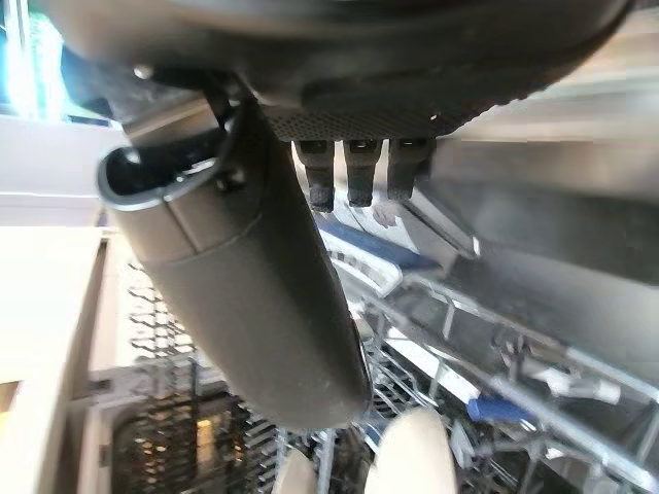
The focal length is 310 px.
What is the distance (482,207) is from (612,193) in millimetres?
54

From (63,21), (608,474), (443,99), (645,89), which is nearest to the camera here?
(63,21)

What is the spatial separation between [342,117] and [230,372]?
0.220 feet

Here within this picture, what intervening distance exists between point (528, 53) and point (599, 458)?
187 mm

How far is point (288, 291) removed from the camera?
6.8cm

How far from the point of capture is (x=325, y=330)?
78 mm

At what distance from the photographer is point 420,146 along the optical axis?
0.111m

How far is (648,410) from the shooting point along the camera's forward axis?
0.437 ft

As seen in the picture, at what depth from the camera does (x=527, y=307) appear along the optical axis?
0.530 ft

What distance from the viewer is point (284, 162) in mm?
63

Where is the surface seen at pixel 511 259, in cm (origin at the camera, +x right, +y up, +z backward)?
(9.6, -0.1, -16.4)

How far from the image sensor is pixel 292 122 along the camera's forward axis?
79 mm

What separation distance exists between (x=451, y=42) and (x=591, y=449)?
0.185 metres

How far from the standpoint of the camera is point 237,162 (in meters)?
0.054

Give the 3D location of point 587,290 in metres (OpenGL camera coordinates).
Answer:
(0.121, -0.015, -0.146)

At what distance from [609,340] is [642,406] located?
0.100ft

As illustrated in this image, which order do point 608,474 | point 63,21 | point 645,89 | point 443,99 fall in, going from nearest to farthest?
1. point 63,21
2. point 443,99
3. point 645,89
4. point 608,474

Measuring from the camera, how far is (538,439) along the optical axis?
174mm

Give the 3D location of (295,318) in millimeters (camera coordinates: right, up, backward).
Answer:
(-8, -14, -70)

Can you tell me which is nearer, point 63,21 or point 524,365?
point 63,21

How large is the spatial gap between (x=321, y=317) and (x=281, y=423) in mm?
36

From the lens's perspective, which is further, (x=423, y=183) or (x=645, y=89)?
(x=423, y=183)

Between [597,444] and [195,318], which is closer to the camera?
[195,318]
